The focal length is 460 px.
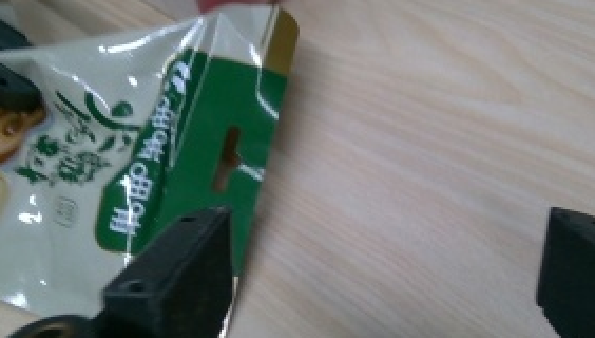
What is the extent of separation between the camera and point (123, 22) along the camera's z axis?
9.61 inches

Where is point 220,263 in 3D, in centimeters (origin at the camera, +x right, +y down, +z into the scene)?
(-1.4, 1.8, 8.8)

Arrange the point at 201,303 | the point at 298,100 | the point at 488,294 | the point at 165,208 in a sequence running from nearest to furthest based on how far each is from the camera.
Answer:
1. the point at 201,303
2. the point at 488,294
3. the point at 165,208
4. the point at 298,100

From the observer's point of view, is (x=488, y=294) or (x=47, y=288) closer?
(x=488, y=294)

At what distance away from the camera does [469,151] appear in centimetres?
15.8

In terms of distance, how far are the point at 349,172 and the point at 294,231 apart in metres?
0.029

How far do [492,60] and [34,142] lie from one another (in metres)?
0.190

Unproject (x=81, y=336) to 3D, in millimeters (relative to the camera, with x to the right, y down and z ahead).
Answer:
(-29, 22, 62)

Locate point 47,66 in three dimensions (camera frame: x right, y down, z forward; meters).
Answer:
(-0.102, -0.042, 0.202)

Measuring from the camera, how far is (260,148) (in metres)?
0.167

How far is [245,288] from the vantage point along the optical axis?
149 mm

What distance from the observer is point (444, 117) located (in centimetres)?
16.8

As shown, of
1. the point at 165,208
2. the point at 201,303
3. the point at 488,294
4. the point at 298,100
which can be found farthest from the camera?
the point at 298,100

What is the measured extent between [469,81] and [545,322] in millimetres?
94

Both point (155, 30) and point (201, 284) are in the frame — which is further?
point (155, 30)

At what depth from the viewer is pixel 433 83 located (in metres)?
0.178

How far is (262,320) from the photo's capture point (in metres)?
0.142

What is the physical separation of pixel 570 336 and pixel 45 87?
0.210 meters

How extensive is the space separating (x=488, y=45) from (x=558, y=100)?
0.123 feet

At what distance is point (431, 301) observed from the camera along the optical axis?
0.436ft

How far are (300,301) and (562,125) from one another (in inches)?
4.30

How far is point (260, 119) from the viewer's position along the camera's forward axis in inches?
6.64
